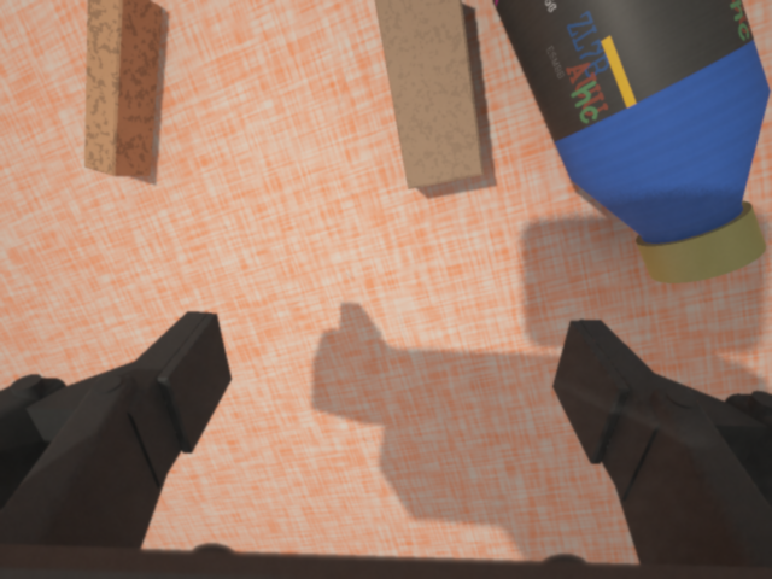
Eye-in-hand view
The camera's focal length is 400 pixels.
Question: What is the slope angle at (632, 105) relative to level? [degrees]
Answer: 28

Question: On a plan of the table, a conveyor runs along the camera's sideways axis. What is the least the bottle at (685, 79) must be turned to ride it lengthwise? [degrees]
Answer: 61

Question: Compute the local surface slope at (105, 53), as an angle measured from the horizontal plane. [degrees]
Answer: 0

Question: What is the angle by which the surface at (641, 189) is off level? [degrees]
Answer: 47

